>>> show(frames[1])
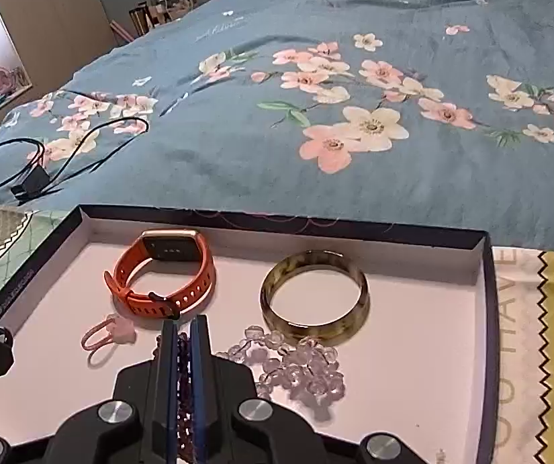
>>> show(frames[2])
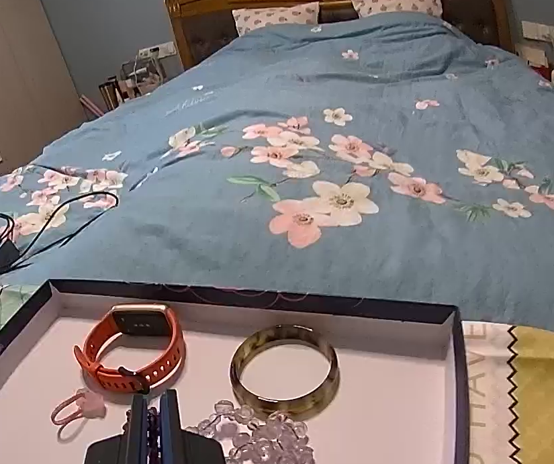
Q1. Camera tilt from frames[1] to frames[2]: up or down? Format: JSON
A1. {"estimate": "up"}

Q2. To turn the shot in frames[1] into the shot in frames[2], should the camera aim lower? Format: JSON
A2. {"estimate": "no"}

